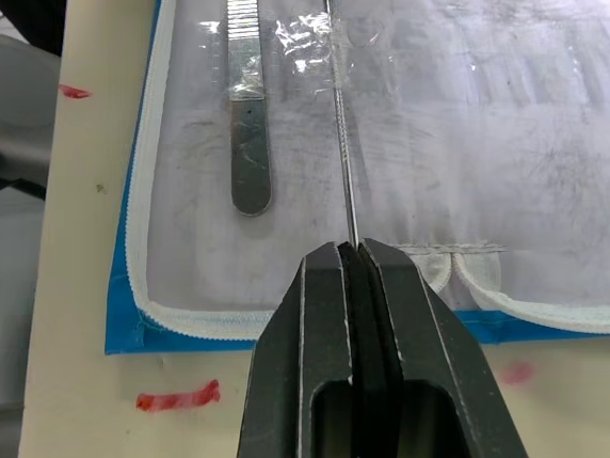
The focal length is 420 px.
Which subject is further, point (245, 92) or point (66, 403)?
point (245, 92)

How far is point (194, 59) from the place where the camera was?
137 mm

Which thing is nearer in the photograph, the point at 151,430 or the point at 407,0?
the point at 151,430

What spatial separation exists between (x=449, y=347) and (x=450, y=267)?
5.8 centimetres

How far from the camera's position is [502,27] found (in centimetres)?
14.4

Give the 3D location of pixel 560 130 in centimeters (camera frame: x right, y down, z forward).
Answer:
(8.1, -3.1, 13.1)

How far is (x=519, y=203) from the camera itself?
0.402ft

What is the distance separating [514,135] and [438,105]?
0.025 m

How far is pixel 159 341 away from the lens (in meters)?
0.110

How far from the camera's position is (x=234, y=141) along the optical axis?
0.419ft

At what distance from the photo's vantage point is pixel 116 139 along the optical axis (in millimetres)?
135

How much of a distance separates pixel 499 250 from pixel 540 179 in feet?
0.090

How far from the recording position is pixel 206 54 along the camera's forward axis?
13.8 cm

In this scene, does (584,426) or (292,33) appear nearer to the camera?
(584,426)

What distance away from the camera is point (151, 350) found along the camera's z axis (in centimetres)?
11.0

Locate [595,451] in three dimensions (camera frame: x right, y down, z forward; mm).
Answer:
(76, 58, 108)

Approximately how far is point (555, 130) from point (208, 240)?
0.370 ft

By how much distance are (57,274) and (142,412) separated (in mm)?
46

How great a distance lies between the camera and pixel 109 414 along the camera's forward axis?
10.9 cm

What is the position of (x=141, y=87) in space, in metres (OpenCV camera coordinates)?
(-0.056, -0.048, 0.141)

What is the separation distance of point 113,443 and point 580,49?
0.189 m
